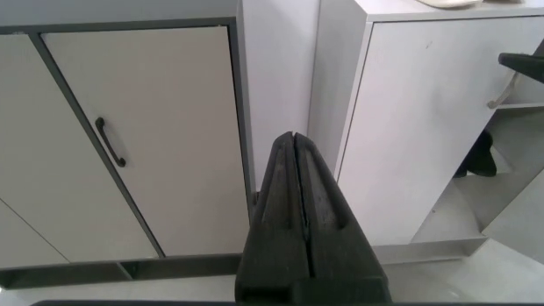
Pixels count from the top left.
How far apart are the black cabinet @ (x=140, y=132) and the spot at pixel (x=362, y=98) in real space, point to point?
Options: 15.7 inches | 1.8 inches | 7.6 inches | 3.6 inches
15.7 inches
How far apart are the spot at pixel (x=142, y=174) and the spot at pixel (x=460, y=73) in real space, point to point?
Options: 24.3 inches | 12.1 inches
24.3 inches
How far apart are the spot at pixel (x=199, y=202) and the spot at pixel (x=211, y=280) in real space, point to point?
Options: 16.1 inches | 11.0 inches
16.1 inches
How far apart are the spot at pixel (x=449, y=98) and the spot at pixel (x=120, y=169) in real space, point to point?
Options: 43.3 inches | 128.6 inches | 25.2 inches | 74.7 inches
25.2 inches
